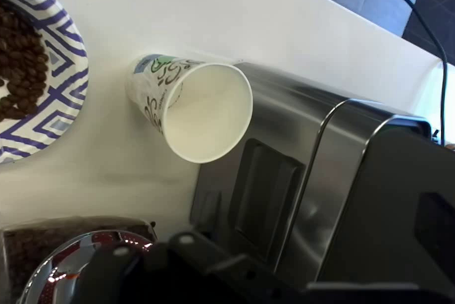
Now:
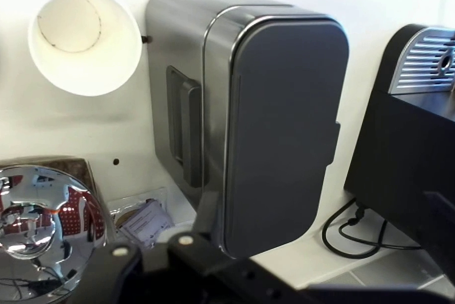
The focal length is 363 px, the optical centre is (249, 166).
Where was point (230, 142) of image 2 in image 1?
[339, 224]
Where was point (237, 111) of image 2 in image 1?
[355, 197]
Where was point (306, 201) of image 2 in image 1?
hidden
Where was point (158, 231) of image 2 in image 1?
hidden
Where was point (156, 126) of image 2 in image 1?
[203, 192]
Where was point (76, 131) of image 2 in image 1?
[125, 190]
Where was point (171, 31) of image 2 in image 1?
[261, 108]
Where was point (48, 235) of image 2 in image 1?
out of view
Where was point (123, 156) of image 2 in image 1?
[160, 219]
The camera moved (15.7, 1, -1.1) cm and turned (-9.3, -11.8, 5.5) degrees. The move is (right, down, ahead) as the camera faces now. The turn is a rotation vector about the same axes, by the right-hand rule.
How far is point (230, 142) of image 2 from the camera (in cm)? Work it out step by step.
Match in image 1: (339, 224)
Lens distortion: small
Without the rotation = (339, 224) rotated by (9.3, 11.8, -5.5) degrees = (425, 153)
Parallax in x = 425 - 230 = 195 px
Pixels from centre = 425 - 249 = 176 px
Depth = (focal length * move right - pixels from centre * move ahead) / parallax = (363 * 15.7 - 176 * (-1.1)) / 195 = (5699.1 - (-193.6)) / 195 = 5892.7 / 195 = 30.2 cm
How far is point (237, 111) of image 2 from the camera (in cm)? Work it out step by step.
Match in image 1: (355, 197)
Lens distortion: small
Without the rotation = (355, 197) rotated by (9.3, 11.8, -5.5) degrees = (443, 123)
Parallax in x = 443 - 237 = 206 px
Pixels from centre = 443 - 249 = 194 px
Depth = (focal length * move right - pixels from centre * move ahead) / parallax = (363 * 15.7 - 194 * (-1.1)) / 206 = (5699.1 - (-213.4)) / 206 = 5912.5 / 206 = 28.7 cm
